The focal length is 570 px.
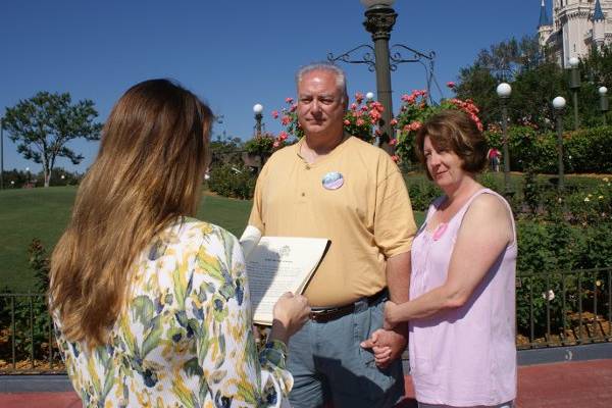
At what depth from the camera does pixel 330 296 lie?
2.32m

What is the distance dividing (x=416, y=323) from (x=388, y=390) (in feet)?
1.34

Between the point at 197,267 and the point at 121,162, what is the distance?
0.29 m

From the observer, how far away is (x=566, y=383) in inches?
176

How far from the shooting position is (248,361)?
4.09 feet

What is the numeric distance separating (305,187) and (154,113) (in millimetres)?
1173

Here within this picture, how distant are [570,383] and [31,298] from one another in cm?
444

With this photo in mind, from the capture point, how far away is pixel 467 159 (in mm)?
2125

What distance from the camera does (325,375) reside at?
2445 millimetres

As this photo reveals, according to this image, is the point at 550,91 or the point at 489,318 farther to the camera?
the point at 550,91

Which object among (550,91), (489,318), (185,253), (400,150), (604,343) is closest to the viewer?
(185,253)

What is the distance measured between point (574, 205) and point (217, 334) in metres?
11.6

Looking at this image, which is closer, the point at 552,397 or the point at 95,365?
the point at 95,365

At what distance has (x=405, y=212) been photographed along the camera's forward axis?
232 centimetres

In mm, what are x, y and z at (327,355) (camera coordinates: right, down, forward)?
(90, 623, 2350)

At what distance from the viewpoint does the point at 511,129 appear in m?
28.0

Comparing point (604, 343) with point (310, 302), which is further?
point (604, 343)

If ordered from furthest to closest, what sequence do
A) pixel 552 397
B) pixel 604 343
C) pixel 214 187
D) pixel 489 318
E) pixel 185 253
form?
pixel 214 187, pixel 604 343, pixel 552 397, pixel 489 318, pixel 185 253

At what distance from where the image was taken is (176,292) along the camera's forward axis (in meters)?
1.20

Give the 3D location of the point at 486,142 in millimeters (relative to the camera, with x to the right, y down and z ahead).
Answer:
(686, -235, 2176)

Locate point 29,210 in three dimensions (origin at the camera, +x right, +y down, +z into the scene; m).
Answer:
(-6.06, 0.15, 12.49)

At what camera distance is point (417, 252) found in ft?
7.13

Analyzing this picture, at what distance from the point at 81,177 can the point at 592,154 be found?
26.7m
